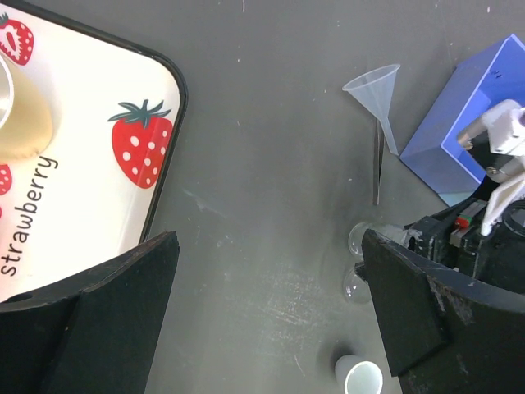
Q1. How far does the strawberry-print tray located at (79, 203) sit to either side of the jaws in centimetres?
A1. left by 17.6

Q2. Horizontally speaking, is the blue bin located at (431, 144) right of the tool tip? Answer yes or no.
A2. yes

Q3. What's the forward offset of the strawberry-print tray located at (79, 203) from the fingertips along the tool axis in centimetres? Leave out the unit.
A3. 10.2

Q4. In the approach direction, what's the distance between the fingertips and the blue bin located at (431, 144) in centimetres? Leave out the unit.
A4. 18.8

